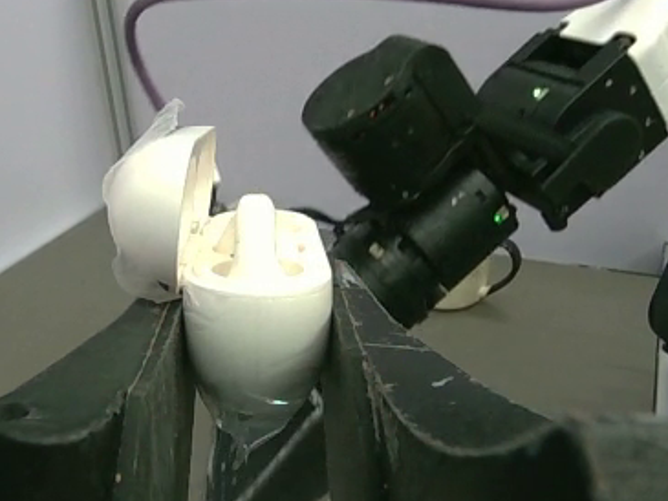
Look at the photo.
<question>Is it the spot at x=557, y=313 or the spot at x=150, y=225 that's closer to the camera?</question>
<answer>The spot at x=150, y=225</answer>
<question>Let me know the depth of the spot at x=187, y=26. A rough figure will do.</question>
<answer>94 cm</answer>
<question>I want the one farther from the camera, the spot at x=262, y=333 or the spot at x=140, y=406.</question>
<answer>The spot at x=262, y=333</answer>
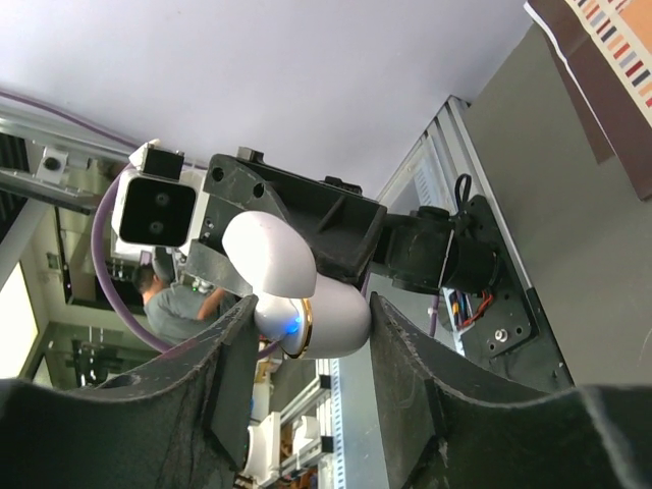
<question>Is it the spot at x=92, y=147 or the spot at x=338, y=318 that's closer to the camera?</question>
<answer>The spot at x=338, y=318</answer>
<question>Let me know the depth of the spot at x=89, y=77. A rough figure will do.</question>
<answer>59 cm</answer>
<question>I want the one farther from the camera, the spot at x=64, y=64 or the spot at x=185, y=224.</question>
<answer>The spot at x=64, y=64</answer>
